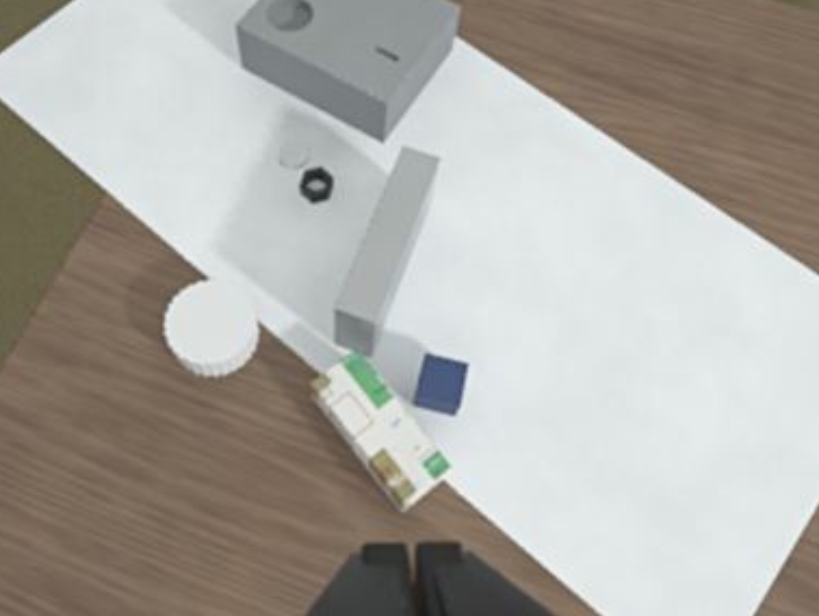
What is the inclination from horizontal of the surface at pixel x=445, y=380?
0°

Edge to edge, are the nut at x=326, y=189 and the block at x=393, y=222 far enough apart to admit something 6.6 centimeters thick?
no

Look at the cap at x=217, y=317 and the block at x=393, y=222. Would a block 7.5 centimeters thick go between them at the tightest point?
no

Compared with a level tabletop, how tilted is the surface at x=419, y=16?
0°

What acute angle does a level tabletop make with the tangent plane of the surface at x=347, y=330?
90°

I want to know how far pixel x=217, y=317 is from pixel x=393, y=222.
11.0 centimeters

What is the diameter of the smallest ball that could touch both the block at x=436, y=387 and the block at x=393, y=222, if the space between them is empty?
2.8 centimeters

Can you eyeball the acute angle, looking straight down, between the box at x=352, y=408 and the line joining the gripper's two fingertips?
53°

